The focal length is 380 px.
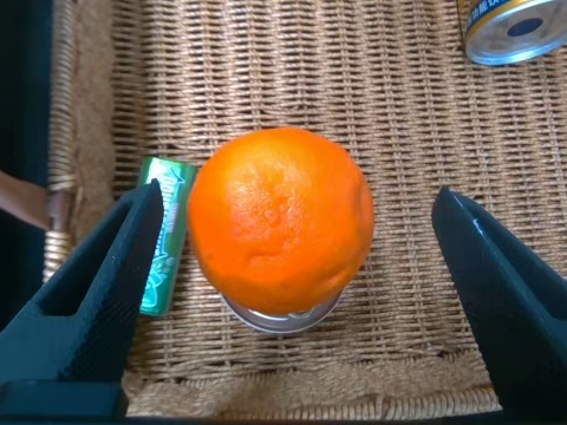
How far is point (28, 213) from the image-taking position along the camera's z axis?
142 millimetres

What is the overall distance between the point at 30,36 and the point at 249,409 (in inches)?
9.84

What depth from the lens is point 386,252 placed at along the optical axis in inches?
9.29

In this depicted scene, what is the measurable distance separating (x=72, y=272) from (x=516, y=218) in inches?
10.19

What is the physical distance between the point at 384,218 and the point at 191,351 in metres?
0.138

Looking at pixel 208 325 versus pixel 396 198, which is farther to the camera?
pixel 396 198

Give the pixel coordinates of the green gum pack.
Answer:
(165,242)

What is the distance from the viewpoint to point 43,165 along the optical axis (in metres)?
0.218

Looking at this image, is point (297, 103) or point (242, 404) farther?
point (297, 103)

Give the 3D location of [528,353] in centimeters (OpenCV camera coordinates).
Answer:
(5.2, 3.0, 8.2)

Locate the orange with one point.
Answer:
(280, 218)

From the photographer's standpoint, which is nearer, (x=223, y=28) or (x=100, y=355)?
(x=100, y=355)

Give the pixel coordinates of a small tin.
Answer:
[277, 319]

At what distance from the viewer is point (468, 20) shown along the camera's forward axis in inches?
9.47

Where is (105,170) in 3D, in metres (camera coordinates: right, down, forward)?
(-0.096, -0.023, 0.203)

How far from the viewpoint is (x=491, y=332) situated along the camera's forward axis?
0.097 m

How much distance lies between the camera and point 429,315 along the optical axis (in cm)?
23.3

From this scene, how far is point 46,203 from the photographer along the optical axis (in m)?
0.151

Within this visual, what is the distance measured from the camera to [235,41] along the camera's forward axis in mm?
245

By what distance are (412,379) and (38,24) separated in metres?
0.298
